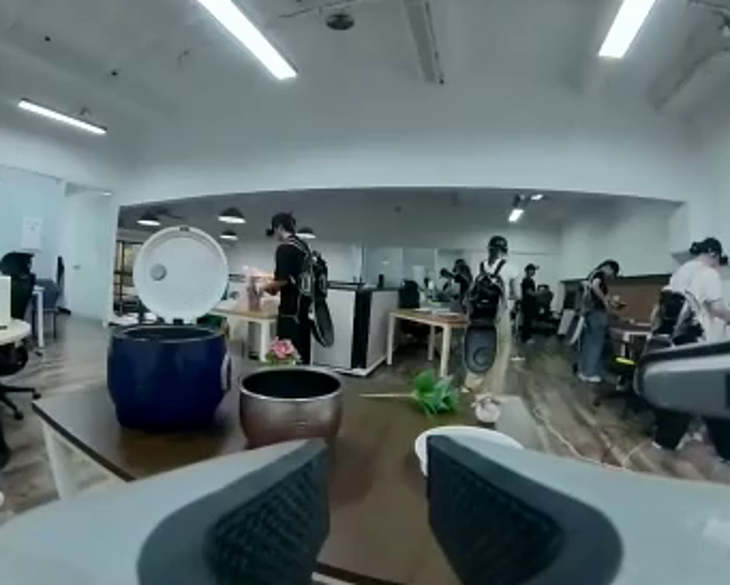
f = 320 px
the pot at pixel (292, 406) observed depth - 0.55 m
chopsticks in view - no
far object point (600, 429) vs point (350, 519) - point (600, 429)
